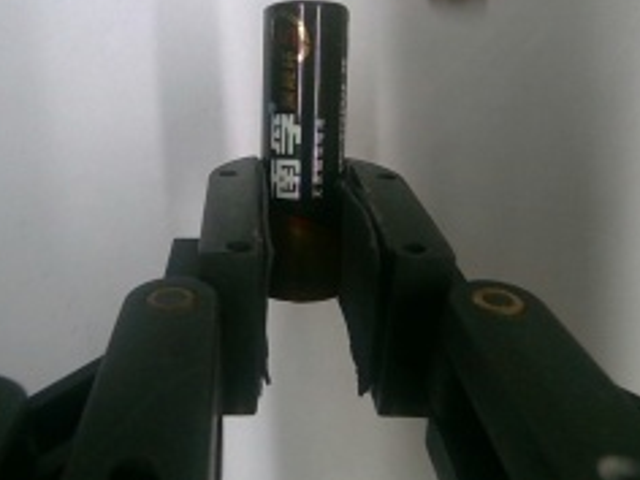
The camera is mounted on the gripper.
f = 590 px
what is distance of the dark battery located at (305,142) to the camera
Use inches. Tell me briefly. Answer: The dark battery located at (305,142) is at a depth of 3.5 inches.
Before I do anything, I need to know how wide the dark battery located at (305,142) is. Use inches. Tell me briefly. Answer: The real width of the dark battery located at (305,142) is roughly 0.5 inches.
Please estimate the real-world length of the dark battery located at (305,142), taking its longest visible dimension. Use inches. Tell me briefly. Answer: Along its longest axis, the dark battery located at (305,142) measures 1.8 inches.
